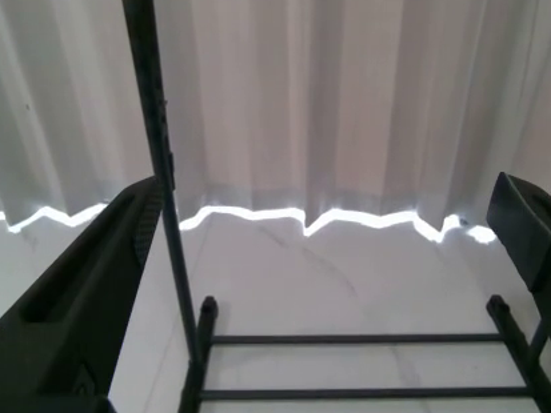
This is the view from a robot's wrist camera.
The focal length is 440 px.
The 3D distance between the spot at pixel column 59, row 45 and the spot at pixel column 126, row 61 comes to 20cm.
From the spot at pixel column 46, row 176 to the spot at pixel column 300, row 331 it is 101cm.
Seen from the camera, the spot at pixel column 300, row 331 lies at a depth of 104cm.
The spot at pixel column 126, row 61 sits 123cm from the camera.
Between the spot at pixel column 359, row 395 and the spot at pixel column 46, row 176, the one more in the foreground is the spot at pixel column 359, row 395.
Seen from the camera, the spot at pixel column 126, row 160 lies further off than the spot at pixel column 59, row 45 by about 20cm.
